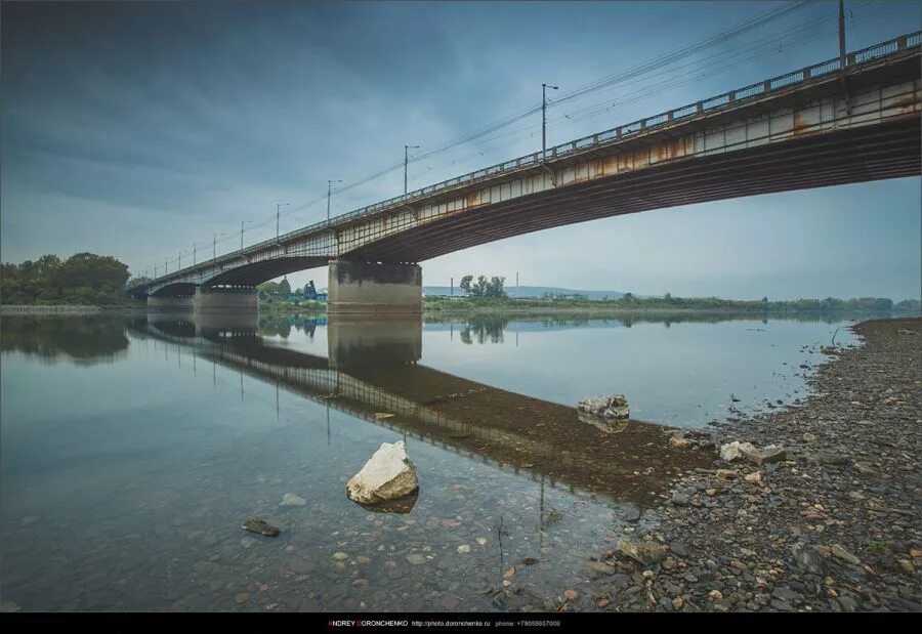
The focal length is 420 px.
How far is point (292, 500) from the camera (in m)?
5.297
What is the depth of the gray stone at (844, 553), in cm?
373.0
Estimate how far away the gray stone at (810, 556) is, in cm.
360.8
